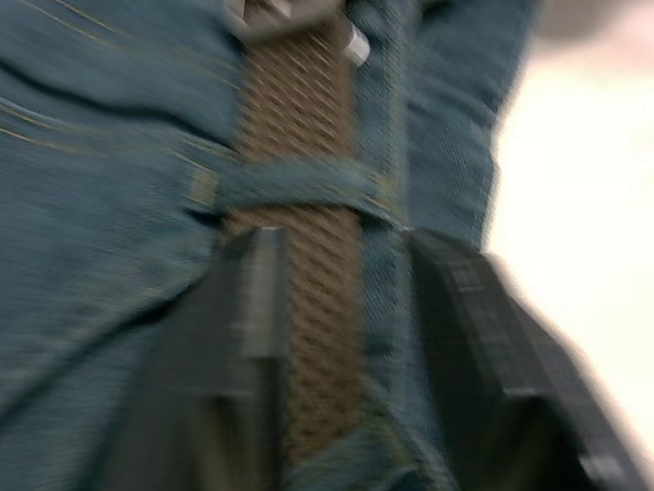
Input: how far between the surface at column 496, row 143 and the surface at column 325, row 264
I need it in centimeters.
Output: Approx. 10.9 centimeters.
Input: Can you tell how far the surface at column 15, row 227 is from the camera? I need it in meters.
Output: Approx. 0.117 meters.
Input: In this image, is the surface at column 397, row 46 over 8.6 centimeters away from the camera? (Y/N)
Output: Y.
